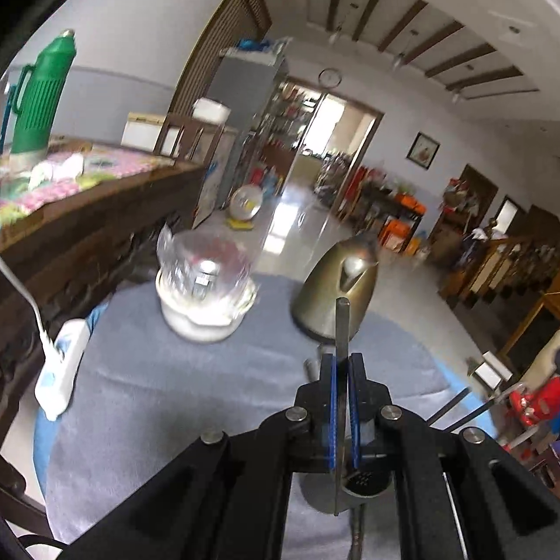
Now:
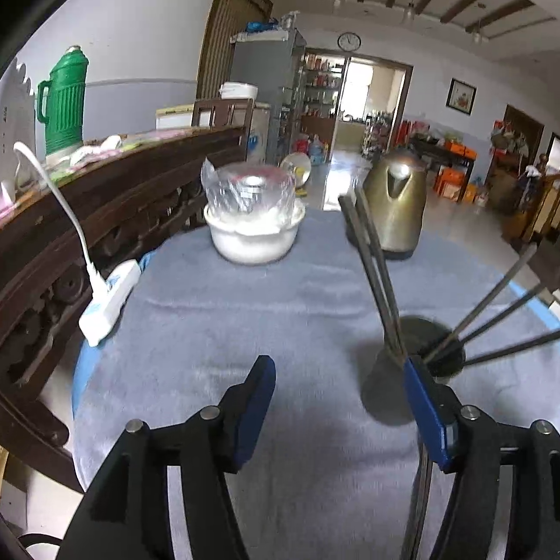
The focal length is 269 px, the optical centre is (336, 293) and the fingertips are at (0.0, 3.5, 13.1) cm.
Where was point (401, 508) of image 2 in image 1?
out of view
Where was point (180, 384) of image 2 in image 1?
[139, 469]
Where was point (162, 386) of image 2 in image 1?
[121, 468]
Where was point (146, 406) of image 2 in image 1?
[111, 487]
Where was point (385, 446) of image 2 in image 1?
[324, 529]
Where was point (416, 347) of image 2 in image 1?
[344, 458]
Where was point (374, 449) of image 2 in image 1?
[315, 533]
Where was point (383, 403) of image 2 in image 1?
[319, 497]
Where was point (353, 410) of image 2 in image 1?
[295, 501]
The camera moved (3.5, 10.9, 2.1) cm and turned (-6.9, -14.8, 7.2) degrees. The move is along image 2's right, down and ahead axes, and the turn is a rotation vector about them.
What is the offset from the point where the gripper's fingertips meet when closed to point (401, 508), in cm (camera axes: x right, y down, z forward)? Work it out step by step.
Same point in image 1: out of view, so can't triangulate
Estimated depth ≈ 20.4 cm
Right of the camera ≈ 6.6 cm
Down from the camera ≈ 22.1 cm
From the fingertips = (right, down, depth) − fingertips = (6.6, 22.1, 20.4) − (0.0, 3.5, 13.1) = (6.6, 18.6, 7.3) cm
Between the fingers? no
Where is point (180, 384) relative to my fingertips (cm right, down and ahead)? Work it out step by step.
Same point in image 1: (139, 469)
Lens distortion: too large to triangulate
Estimated depth ≈ 27.1 cm
Right of the camera ≈ -18.8 cm
Down from the camera ≈ 11.0 cm
From the fingertips = (right, down, depth) − fingertips = (-18.8, 11.0, 27.1) − (0.0, 3.5, 13.1) = (-18.8, 7.5, 14.0) cm
Between the fingers? no
